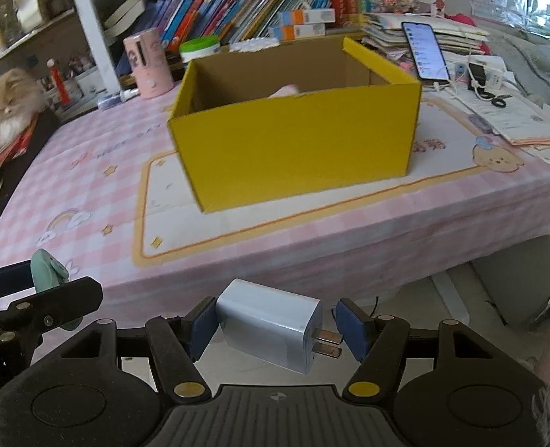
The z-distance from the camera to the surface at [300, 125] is 27.0 cm.
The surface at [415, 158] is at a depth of 36.2 cm.
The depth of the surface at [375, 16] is 58.3 cm.
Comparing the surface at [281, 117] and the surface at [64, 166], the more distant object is the surface at [64, 166].
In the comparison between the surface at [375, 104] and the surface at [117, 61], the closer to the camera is the surface at [375, 104].
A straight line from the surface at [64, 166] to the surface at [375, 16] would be 79.4 cm long.
